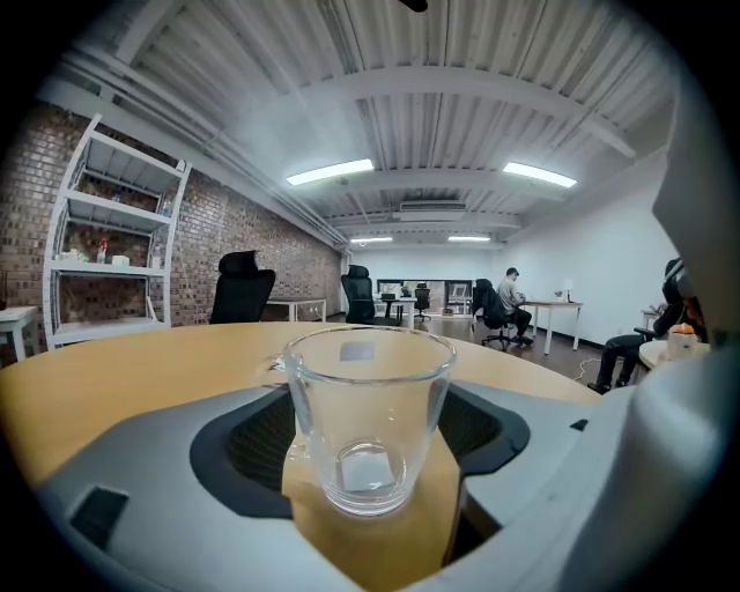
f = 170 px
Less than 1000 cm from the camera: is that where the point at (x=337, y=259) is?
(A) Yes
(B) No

A

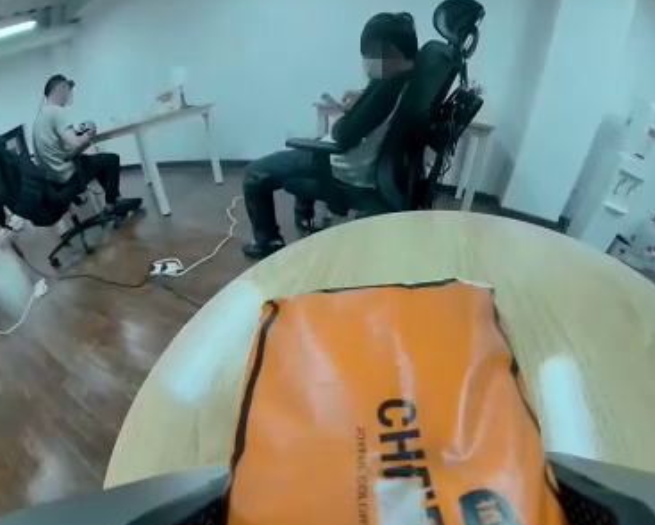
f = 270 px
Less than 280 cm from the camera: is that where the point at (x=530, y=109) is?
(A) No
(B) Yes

B

